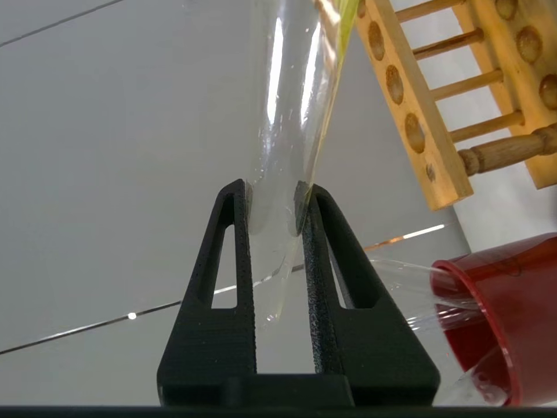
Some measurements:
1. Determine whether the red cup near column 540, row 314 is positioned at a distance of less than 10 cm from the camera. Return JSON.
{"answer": false}
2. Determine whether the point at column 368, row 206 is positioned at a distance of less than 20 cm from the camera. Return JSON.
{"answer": false}
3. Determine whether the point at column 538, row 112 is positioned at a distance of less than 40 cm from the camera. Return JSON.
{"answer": true}
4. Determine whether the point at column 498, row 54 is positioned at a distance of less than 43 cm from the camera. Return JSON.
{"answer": true}
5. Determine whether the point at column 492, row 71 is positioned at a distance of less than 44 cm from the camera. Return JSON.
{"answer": true}
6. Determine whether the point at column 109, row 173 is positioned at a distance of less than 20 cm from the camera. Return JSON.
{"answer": false}
